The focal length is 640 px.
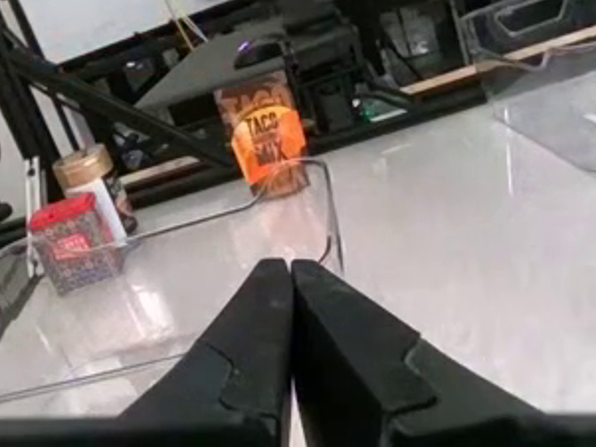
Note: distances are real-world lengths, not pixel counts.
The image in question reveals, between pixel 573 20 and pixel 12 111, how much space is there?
1.967 ft

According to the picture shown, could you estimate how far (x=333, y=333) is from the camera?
79 mm

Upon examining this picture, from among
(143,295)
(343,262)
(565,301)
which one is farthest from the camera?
(143,295)

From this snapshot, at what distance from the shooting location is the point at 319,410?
86mm

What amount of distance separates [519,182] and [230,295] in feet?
0.836

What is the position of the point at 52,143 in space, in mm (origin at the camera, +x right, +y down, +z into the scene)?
(-292, -95, 733)

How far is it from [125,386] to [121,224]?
0.260 metres

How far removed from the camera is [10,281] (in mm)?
667

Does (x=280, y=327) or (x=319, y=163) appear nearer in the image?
(x=280, y=327)

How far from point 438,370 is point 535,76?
0.525 m

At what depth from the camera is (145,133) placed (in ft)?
2.530

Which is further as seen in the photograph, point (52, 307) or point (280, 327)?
point (52, 307)

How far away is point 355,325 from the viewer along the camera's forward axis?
3.20 inches

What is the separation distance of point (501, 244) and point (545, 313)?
0.088 meters

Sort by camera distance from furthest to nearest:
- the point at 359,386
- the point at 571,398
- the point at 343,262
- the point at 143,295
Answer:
the point at 143,295, the point at 343,262, the point at 571,398, the point at 359,386

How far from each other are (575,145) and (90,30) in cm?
314.7

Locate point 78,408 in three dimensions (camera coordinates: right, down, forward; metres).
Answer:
(-0.155, 0.129, 0.445)

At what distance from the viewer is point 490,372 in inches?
14.21

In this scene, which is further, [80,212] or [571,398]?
[80,212]

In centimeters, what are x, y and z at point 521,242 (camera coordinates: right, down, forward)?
(15.4, 1.2, 46.7)

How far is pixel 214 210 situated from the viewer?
27.97 inches

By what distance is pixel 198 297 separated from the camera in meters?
0.538

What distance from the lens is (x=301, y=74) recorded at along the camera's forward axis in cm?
74.2
